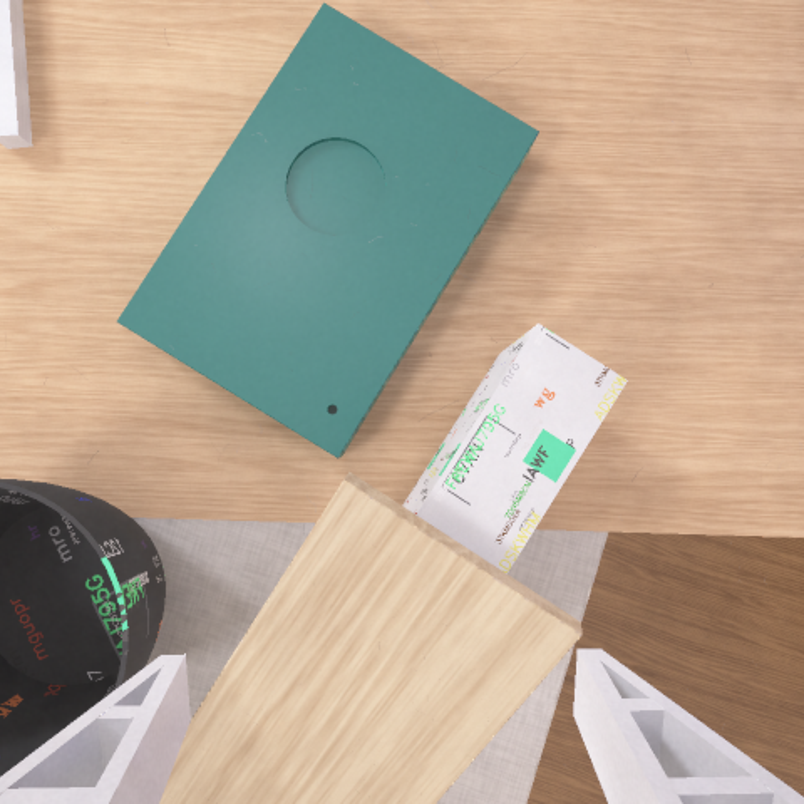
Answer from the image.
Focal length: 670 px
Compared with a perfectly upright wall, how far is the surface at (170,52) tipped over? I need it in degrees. 90
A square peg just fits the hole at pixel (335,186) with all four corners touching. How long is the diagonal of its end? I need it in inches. 2
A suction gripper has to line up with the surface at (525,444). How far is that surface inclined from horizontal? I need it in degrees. 0
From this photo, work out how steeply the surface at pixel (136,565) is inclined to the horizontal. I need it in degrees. 84
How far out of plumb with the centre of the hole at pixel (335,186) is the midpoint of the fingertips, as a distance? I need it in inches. 7
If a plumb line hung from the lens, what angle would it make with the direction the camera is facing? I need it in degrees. 4
